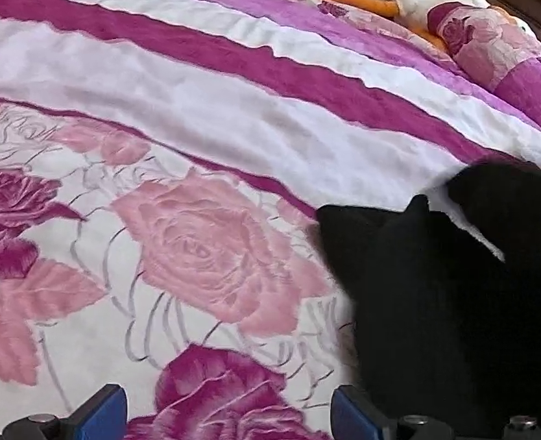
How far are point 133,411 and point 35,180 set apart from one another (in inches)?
5.98

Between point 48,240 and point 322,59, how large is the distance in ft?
1.904

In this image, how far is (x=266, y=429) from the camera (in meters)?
0.178

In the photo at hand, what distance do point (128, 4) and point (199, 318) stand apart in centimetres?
64.3

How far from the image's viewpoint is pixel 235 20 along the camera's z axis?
76.9cm

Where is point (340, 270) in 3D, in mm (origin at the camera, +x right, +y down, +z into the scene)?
(42, 30, 287)

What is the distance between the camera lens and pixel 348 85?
0.641 metres

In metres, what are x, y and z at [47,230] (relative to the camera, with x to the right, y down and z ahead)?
(-0.109, 0.003, 0.220)

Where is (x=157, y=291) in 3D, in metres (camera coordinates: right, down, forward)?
(-0.051, 0.032, 0.216)

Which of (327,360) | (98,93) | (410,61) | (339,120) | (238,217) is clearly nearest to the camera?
(327,360)

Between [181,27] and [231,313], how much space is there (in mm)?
529

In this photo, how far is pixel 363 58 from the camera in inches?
31.35

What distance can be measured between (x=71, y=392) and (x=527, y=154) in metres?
0.772

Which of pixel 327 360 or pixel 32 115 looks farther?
pixel 32 115

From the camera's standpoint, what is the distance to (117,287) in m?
0.207

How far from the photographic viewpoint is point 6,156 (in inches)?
10.25

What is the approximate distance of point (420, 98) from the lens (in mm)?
722

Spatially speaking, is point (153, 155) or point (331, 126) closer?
point (153, 155)

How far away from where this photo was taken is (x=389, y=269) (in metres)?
0.279

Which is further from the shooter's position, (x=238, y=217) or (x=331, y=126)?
(x=331, y=126)

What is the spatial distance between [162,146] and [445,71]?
889mm

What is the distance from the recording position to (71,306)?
19.0cm

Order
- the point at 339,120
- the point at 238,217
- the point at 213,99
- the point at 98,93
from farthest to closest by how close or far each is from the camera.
1. the point at 339,120
2. the point at 213,99
3. the point at 98,93
4. the point at 238,217
